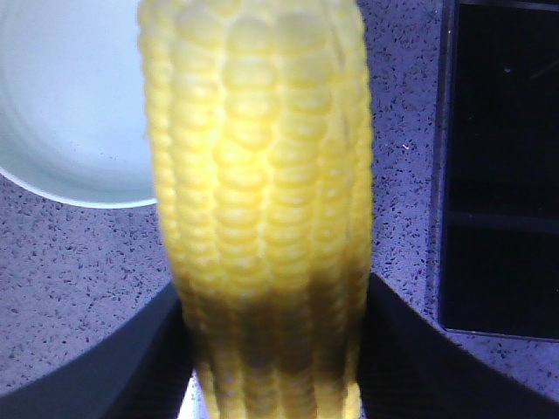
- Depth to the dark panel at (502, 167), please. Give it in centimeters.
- 24.0cm
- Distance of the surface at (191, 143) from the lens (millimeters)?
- 72mm
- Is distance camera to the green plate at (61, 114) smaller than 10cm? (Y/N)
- N
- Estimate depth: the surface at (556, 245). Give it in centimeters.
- 23.5cm
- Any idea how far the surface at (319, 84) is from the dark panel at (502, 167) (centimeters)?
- 20.7cm
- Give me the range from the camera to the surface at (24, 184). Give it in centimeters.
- 22.1cm
